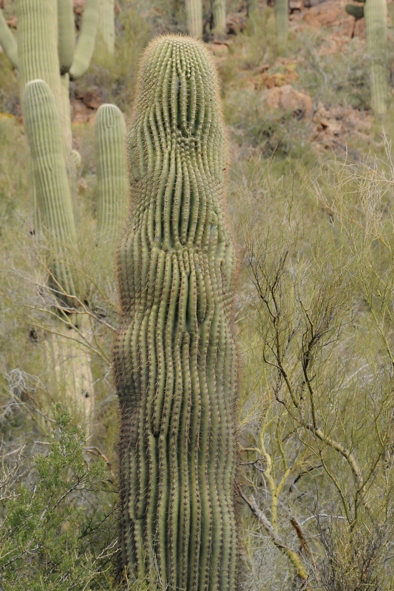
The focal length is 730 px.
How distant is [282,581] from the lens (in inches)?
226

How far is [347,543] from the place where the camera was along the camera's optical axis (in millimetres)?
4711

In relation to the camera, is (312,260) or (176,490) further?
(312,260)

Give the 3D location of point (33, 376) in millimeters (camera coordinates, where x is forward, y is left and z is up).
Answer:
(8844, 1993, -987)

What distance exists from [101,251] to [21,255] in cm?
110

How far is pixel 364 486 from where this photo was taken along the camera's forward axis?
5.61 meters

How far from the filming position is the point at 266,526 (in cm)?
565

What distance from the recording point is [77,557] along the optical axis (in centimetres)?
461

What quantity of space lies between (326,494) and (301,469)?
58 cm

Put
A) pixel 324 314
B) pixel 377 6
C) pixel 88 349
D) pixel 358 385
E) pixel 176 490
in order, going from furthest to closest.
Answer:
pixel 377 6, pixel 88 349, pixel 358 385, pixel 324 314, pixel 176 490

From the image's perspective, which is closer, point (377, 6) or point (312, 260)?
point (312, 260)

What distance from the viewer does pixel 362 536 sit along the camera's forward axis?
4828 mm

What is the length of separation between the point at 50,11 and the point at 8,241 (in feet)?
11.4

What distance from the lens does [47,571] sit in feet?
15.1

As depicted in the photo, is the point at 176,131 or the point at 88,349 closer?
the point at 176,131

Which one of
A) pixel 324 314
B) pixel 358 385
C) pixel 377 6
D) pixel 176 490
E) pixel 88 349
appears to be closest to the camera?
pixel 176 490

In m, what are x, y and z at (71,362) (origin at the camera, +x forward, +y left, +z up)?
(9.08, 1.56, -0.83)

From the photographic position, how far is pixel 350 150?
15.6m

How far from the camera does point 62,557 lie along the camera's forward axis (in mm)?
4578

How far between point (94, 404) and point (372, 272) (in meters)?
4.36

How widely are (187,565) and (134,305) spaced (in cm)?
164

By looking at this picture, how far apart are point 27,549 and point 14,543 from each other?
9 cm

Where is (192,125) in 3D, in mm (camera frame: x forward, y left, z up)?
(4977, 29, 1162)
